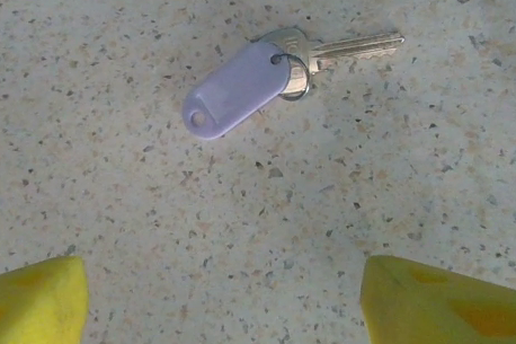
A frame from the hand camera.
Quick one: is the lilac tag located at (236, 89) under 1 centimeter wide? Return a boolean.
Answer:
False
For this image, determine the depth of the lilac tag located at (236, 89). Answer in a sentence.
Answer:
Relative to the camera, the lilac tag located at (236, 89) sits at a depth of 17.3 centimeters.
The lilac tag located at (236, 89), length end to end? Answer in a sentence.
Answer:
The object referred to as the lilac tag located at (236, 89) is roughly 4.3 centimeters long.
